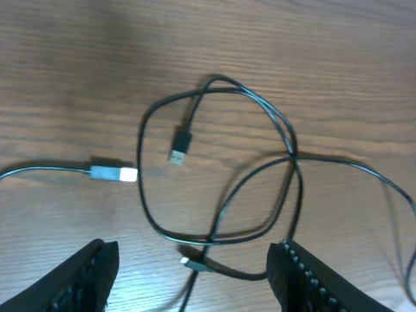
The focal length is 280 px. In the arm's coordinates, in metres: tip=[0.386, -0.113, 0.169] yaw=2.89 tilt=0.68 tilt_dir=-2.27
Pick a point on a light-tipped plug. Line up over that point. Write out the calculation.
Light-tipped plug: at (115, 174)
Spot straight below the gripper: (129, 218)
Gap right in the picture ≈ -0.014 m
Gap up in the picture ≈ 0.040 m
Picture right, in the arm's axes = (cos(yaw), sin(yaw)) = (cos(2.89), sin(2.89)) = (-0.969, 0.249)
Picture up, in the arm's axes = (-sin(yaw), cos(yaw)) = (-0.249, -0.969)
Move = gap right × picture right + gap up × picture up = -0.014 × (-0.969, 0.249) + 0.040 × (-0.249, -0.969) = (0.004, -0.042) m
Goal = tip + move = (0.386, -0.113) + (0.004, -0.042) = (0.390, -0.155) m
Distance to move = √(0.004² + (-0.042)²) = 0.042 m
Lined up to begin with (within 0.02 m)? 0.042 ≥ 0.02, so no
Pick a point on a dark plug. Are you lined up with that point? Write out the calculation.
Dark plug: at (181, 147)
Spot straight below the gripper: (129, 218)
Gap right in the picture ≈ 0.046 m
Gap up in the picture ≈ 0.069 m
Picture right, in the arm's axes = (cos(yaw), sin(yaw)) = (cos(2.89), sin(2.89)) = (-0.969, 0.249)
Picture up, in the arm's axes = (-sin(yaw), cos(yaw)) = (-0.249, -0.969)
Move = gap right × picture right + gap up × picture up = 0.046 × (-0.969, 0.249) + 0.069 × (-0.249, -0.969) = (-0.062, -0.055) m
Goal = tip + move = (0.386, -0.113) + (-0.062, -0.055) = (0.324, -0.168) m
Distance to move = √((-0.062)² + (-0.055)²) = 0.083 m
Lined up (within 0.02 m)? 0.083 ≥ 0.02, so no
